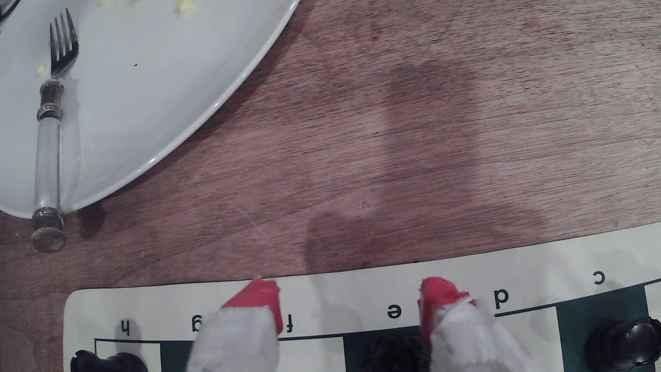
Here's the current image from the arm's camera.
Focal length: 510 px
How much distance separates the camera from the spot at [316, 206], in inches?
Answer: 7.5 inches
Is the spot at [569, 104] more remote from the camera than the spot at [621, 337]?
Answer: yep
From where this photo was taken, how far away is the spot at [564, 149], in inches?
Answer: 7.0 inches
